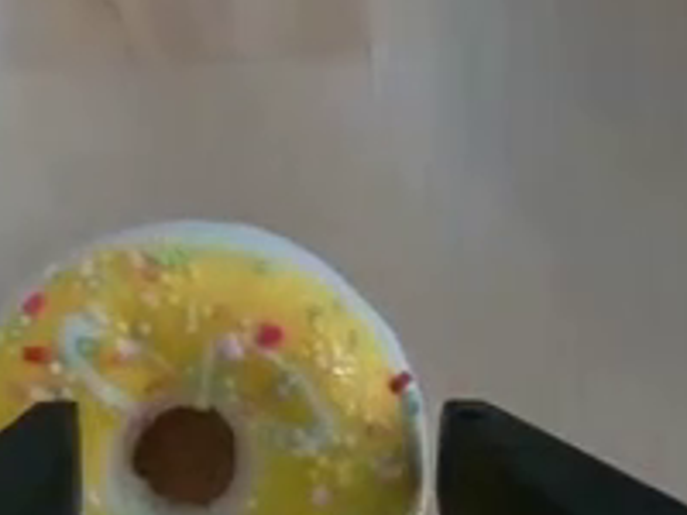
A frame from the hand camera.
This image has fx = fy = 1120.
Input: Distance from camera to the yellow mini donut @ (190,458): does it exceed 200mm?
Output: Nope
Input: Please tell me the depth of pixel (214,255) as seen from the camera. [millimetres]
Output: 110mm
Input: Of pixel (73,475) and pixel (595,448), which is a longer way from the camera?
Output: Pixel (595,448)
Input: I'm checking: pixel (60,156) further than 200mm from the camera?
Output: Nope
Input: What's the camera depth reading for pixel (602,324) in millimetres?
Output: 130mm
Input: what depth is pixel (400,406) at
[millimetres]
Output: 112mm
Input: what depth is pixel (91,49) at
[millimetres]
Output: 129mm
